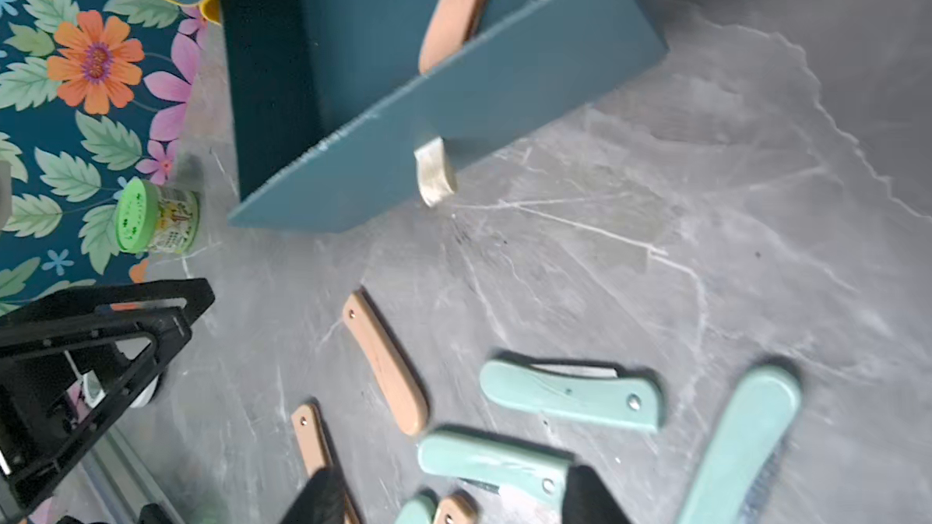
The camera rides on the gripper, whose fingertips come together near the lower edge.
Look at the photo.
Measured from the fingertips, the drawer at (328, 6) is 0.271 m away.
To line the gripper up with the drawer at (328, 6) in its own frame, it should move 0.066 m to the left and 0.044 m up.
